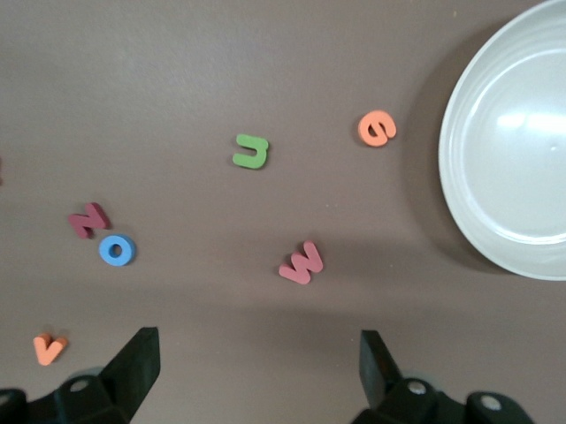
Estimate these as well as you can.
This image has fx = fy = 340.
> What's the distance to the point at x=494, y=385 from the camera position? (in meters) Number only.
0.297
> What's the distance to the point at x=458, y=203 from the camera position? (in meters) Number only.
0.255
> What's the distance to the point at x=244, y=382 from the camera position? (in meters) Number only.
0.296
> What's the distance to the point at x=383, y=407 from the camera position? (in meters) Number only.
0.095
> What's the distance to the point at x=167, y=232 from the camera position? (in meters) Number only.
0.274
